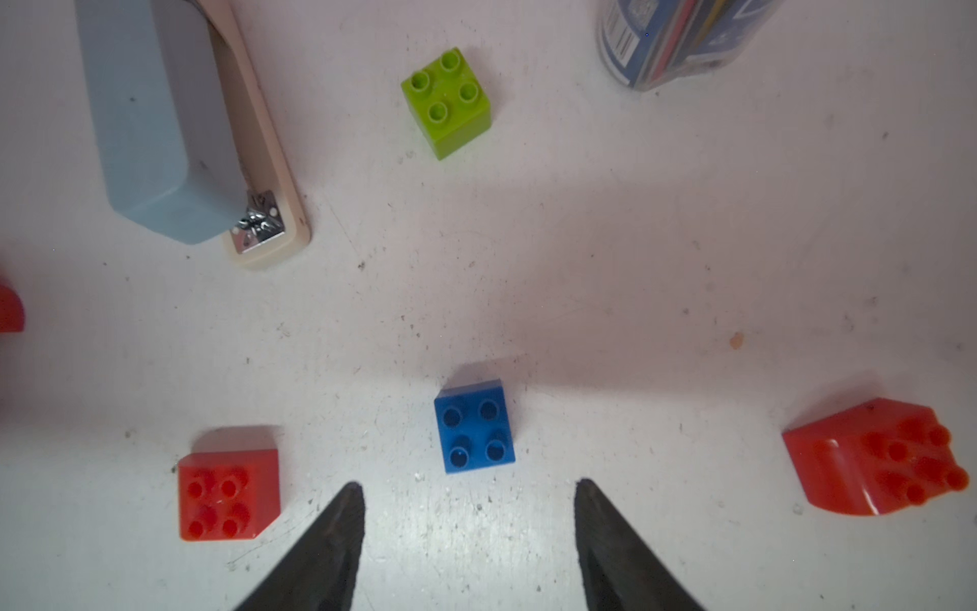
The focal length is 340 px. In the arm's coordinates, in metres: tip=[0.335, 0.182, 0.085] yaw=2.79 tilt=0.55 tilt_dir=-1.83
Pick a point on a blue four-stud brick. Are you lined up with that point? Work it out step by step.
Blue four-stud brick: at (475, 426)
Spot straight below the gripper: (482, 438)
Error right in the picture ≈ -0.004 m
Error up in the picture ≈ 0.004 m
Picture right, in the arm's axes = (cos(yaw), sin(yaw)) = (cos(2.79), sin(2.79)) = (-0.939, 0.344)
Picture up, in the arm's axes = (-sin(yaw), cos(yaw)) = (-0.344, -0.939)
Move = error right × picture right + error up × picture up = -0.004 × (-0.939, 0.344) + 0.004 × (-0.344, -0.939) = (0.002, -0.005) m
New position = tip + move = (0.335, 0.182) + (0.002, -0.005) = (0.337, 0.177) m
Length of the move = √(0.002² + (-0.005)²) = 0.005 m
Lined up (within 0.02 m)? 0.005 < 0.02, so yes
